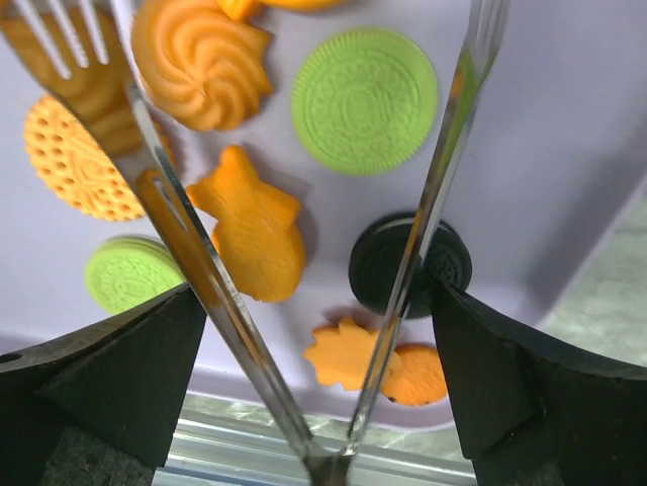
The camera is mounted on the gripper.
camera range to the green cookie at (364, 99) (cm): 12
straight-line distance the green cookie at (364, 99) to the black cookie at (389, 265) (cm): 6
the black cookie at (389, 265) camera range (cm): 15
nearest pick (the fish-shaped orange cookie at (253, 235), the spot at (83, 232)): fish-shaped orange cookie at (253, 235)
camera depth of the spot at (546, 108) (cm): 12
